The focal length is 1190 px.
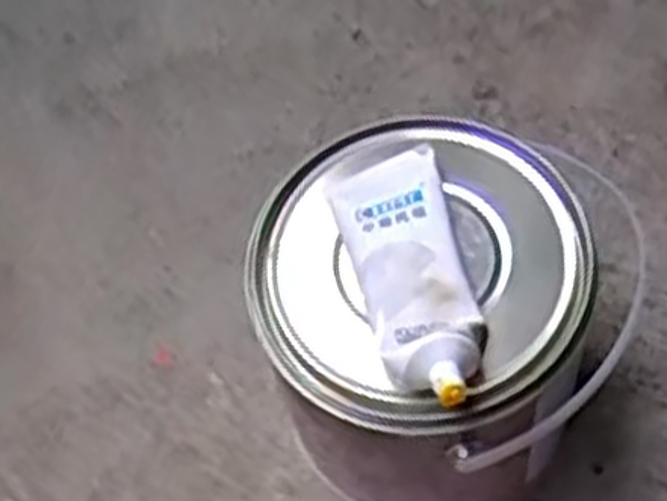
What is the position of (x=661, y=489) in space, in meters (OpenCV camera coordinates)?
(0.179, 0.131, 0.639)

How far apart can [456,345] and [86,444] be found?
0.932 ft

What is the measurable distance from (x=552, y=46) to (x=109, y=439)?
0.376m

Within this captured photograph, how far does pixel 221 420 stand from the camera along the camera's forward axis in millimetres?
680

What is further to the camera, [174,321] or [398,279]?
[174,321]

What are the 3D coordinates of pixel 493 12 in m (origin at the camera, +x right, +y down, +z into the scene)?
(0.108, -0.159, 0.796)

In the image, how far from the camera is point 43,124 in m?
0.796

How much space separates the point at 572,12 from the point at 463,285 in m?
0.351

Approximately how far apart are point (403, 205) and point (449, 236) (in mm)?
26

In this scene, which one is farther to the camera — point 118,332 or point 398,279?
point 118,332

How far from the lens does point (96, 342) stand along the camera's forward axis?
2.354ft

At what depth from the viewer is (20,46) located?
82.9 centimetres

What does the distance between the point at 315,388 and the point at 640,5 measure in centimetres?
42.1

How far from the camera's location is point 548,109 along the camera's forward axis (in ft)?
2.459

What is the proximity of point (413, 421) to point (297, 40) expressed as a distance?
0.373 metres

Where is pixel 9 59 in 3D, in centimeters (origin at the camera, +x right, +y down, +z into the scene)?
(-21.8, -12.9, 82.3)

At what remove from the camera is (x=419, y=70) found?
0.776m

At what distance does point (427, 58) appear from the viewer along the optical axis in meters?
0.777

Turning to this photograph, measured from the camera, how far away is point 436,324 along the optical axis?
49.5 cm

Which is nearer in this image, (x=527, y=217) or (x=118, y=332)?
(x=527, y=217)

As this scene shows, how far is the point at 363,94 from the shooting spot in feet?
2.532
